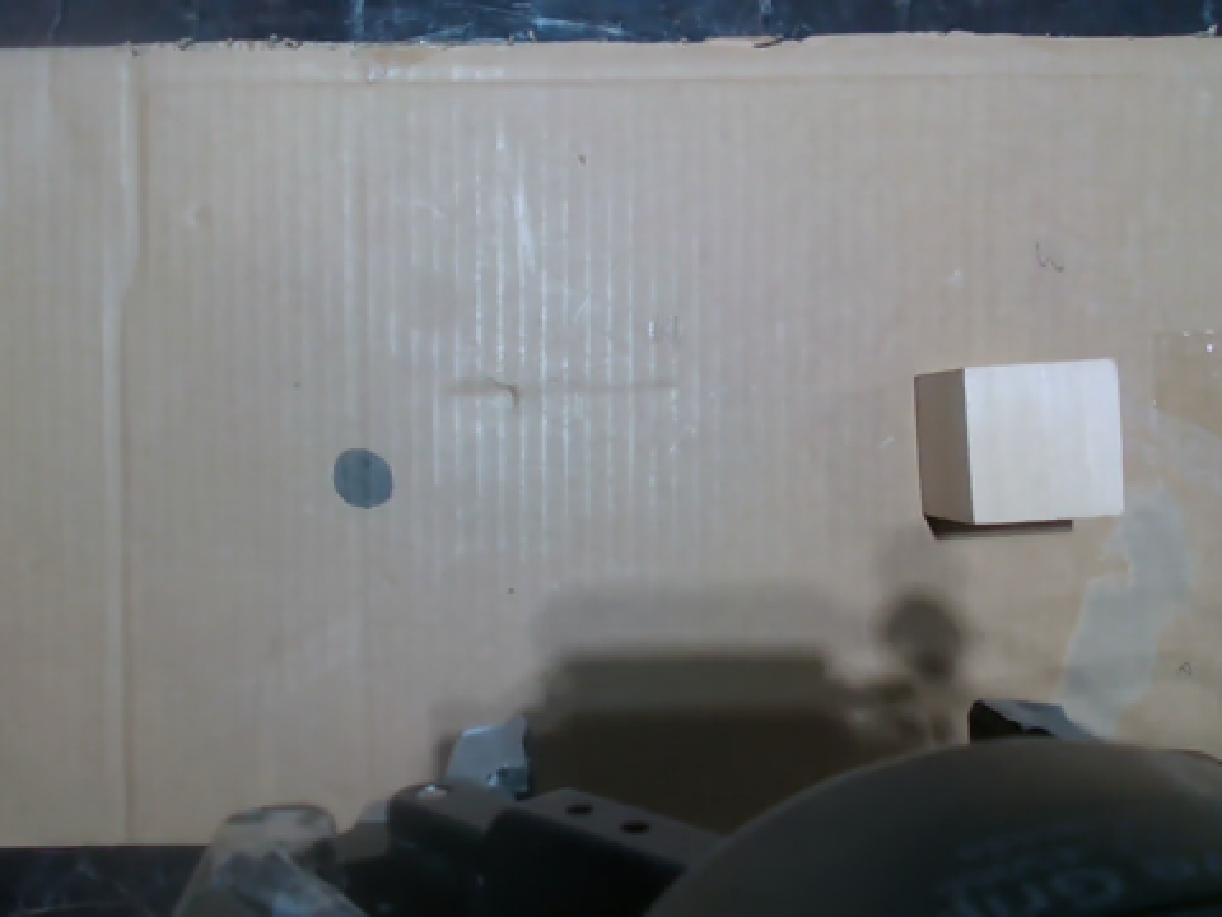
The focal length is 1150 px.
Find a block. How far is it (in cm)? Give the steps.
Location: (1017, 421)
Endpoints: (1014, 364), (1024, 519)
Size in pixels = sqrt((1024 - 1014)**2 + (519 - 364)**2) = 155 px
Actual size ~ 5.0 cm
Depth = focal length * actual size / size in pixels = 1150 * 5.0 / 155 = 37.1 cm
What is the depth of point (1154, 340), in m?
0.417
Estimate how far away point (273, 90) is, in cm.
41.6
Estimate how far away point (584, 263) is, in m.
0.417
